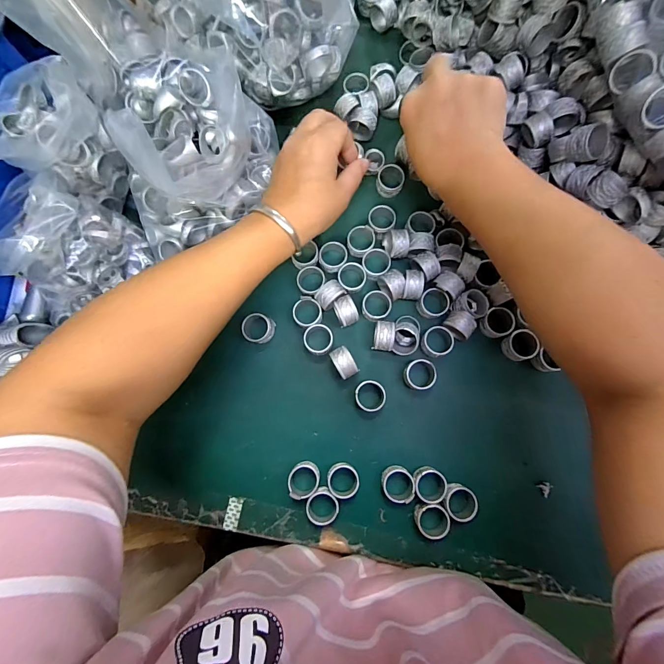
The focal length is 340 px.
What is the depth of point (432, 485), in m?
0.290
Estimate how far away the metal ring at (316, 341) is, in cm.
32.5
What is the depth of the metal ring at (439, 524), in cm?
29.4
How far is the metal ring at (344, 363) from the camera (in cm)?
31.7
